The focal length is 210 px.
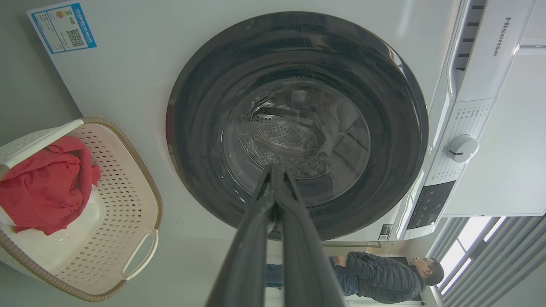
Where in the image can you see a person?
[379,277]

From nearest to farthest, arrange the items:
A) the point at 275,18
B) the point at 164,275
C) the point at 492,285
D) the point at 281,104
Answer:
the point at 275,18 → the point at 281,104 → the point at 164,275 → the point at 492,285

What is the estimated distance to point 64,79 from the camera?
37.0 cm

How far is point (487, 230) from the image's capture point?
1.917m

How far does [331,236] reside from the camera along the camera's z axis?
502mm

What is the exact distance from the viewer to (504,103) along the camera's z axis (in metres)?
0.361

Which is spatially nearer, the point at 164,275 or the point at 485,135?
the point at 485,135

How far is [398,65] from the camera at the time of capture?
0.985ft

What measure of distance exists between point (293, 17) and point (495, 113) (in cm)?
41.5

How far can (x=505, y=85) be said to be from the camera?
1.126ft

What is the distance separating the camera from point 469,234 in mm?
2122

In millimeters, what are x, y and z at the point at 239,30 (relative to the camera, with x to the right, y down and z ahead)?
(-50, -190, 297)

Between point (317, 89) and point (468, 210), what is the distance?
1.753 feet

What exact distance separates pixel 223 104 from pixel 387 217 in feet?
1.524

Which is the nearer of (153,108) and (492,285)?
(153,108)

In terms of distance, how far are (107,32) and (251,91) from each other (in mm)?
252

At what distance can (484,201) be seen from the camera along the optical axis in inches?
19.70

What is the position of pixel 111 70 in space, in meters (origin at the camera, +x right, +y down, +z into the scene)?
(-0.288, -0.164, 0.356)
